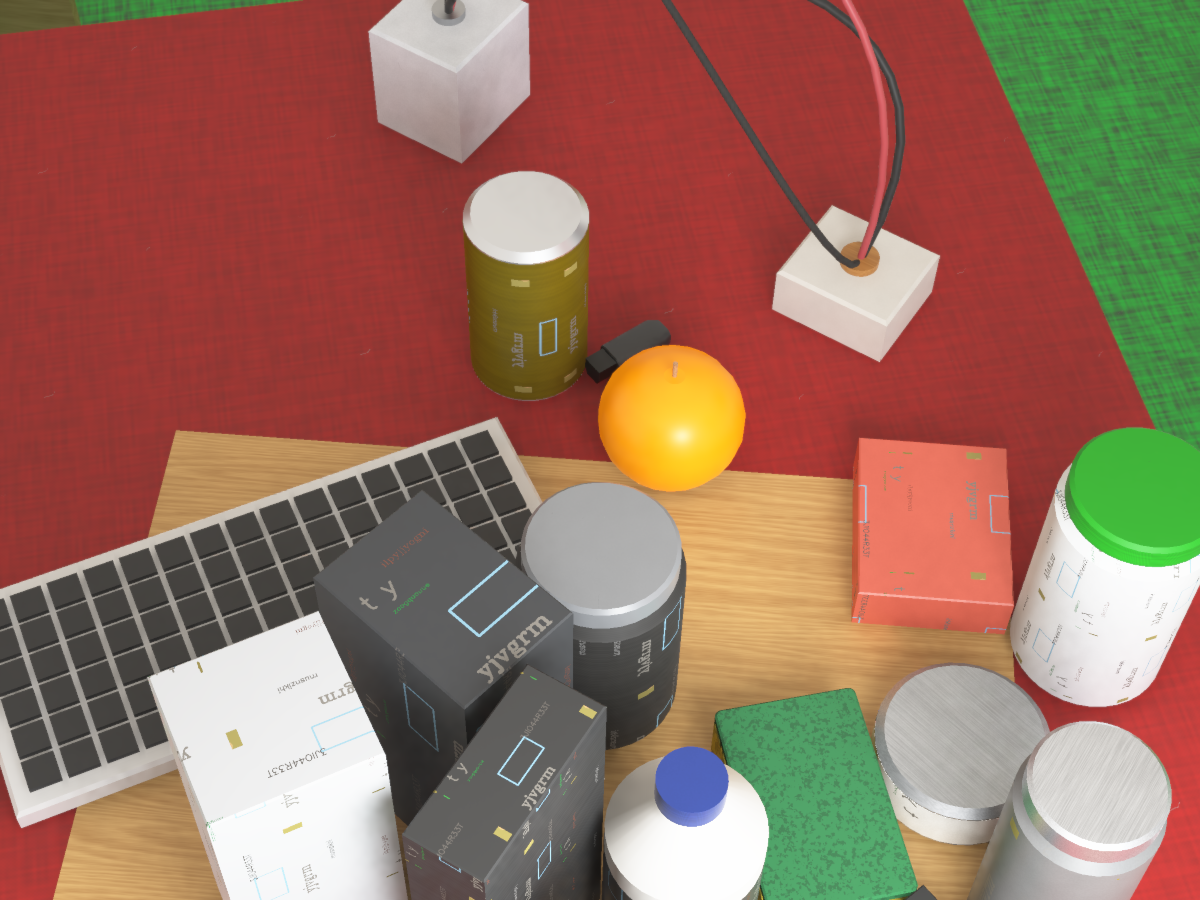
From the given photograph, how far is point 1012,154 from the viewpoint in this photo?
122.6cm

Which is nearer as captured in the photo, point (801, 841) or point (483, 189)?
point (801, 841)

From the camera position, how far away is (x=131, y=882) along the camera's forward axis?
36.52 inches

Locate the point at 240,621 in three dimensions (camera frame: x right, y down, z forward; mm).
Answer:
(-182, 87, 994)

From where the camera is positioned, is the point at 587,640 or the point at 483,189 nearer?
the point at 587,640

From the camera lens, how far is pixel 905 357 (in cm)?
112.7

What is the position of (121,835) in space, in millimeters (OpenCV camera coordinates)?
(-229, 184, 942)

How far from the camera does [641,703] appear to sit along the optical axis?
94.0 cm

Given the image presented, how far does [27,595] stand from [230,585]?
0.103 m

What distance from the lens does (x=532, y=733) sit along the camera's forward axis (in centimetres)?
77.0

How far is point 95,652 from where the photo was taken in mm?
983

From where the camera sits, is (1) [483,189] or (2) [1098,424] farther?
(2) [1098,424]

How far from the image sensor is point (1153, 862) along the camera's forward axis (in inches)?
37.08

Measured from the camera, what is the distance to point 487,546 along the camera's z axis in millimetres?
832

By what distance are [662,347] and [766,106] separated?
0.272 metres

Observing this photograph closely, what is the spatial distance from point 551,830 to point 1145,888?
1.047 feet

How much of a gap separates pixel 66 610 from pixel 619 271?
37.6 cm
